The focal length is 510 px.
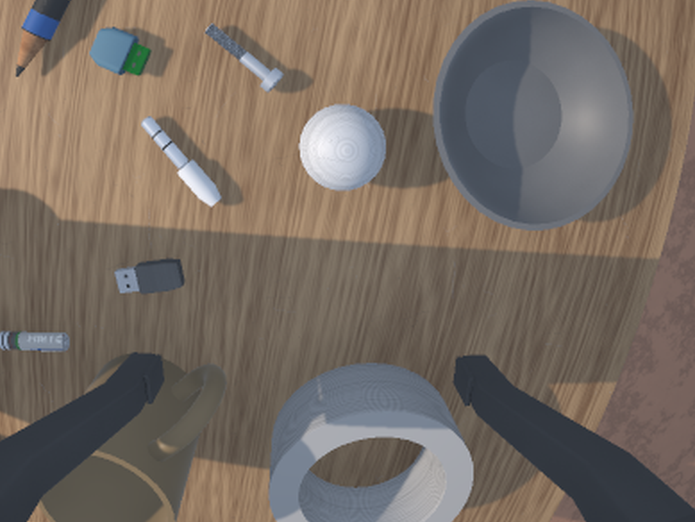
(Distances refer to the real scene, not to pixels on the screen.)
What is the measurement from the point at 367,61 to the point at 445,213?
0.278 feet

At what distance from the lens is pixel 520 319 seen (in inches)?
10.90

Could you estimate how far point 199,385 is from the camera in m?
0.239

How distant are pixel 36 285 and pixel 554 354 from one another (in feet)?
0.983

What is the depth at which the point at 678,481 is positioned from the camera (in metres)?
1.271

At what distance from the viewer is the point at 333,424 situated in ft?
0.748

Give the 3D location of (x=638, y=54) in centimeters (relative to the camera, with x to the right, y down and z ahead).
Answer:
(16.7, -11.2, 24.0)

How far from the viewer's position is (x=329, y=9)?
22.0 cm

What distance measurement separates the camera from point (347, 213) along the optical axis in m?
0.249

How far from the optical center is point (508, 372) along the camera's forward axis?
0.939 feet

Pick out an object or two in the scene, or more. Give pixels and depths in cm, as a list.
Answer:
- bolt (245, 58): 21.5 cm
- plug (184, 167): 22.5 cm
- bowl (533, 115): 24.0 cm
- mug (134, 447): 19.0 cm
- USB stick (150, 276): 23.9 cm
- ball (342, 147): 20.2 cm

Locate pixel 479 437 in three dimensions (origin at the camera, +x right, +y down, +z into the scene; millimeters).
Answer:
(83, 109, 298)

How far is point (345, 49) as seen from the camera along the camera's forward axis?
8.91 inches
